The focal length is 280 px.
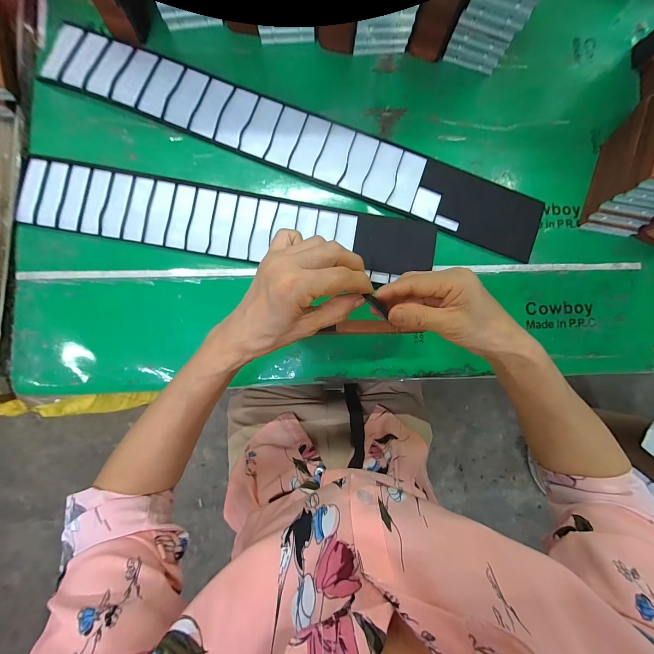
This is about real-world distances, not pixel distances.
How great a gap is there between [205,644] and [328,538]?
80mm

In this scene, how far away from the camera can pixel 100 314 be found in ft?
1.198

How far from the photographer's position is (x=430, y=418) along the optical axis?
1059 millimetres

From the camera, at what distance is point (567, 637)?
15.5cm

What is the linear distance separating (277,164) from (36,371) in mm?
423

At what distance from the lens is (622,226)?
1.345 ft

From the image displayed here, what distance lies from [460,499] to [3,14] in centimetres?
156.6

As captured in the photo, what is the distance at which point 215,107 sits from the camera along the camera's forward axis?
0.400 m

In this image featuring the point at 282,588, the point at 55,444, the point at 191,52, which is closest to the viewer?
the point at 282,588

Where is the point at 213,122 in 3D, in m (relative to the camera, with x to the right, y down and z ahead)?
(-0.161, -0.290, 0.397)

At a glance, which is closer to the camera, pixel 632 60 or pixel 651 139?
pixel 651 139

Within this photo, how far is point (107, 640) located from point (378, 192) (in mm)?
481

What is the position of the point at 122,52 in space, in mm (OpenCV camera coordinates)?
(-291, -391, 398)

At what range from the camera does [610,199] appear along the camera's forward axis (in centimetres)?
37.5

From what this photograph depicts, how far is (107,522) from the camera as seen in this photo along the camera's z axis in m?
0.211

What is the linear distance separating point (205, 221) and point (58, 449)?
1.168 m

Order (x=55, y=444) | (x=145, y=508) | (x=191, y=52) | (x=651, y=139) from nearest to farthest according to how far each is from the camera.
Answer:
(x=145, y=508) < (x=651, y=139) < (x=191, y=52) < (x=55, y=444)

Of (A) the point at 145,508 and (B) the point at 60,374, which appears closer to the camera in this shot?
(A) the point at 145,508

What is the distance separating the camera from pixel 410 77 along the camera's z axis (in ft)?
1.392

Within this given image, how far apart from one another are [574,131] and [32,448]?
65.59 inches

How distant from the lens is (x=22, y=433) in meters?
0.987

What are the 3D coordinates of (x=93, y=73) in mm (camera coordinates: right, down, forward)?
(-328, -356, 392)

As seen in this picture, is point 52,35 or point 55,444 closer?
point 52,35
